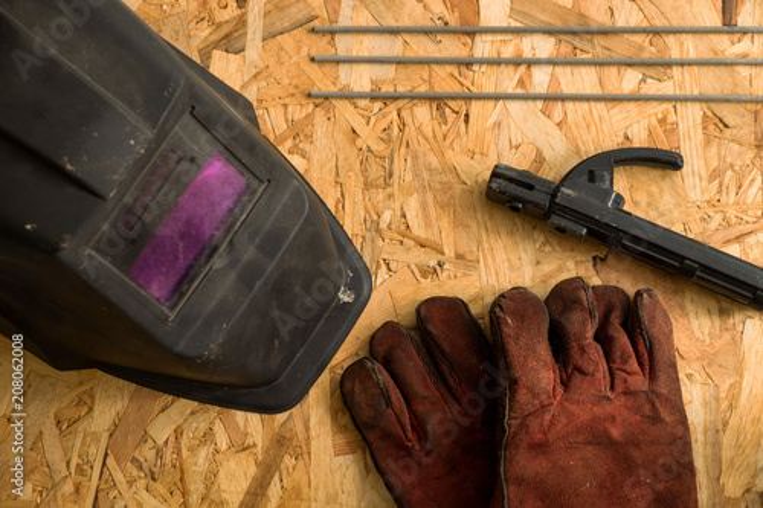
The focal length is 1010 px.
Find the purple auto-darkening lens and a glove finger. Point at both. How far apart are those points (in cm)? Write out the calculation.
Purple auto-darkening lens: pixel (189, 229), depth ≈ 60.4 cm
Glove finger: pixel (524, 350), depth ≈ 69.5 cm
Offset across the image ≈ 22.7 cm
Depth offset = 69.5 - 60.4 = 9.1 cm
Total distance = √(offset across the image² + depth offset²) = √(22.7² + 9.1²) = 24.5 cm
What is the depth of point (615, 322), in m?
0.721
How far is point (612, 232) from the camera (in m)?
0.717
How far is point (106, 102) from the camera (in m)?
0.573
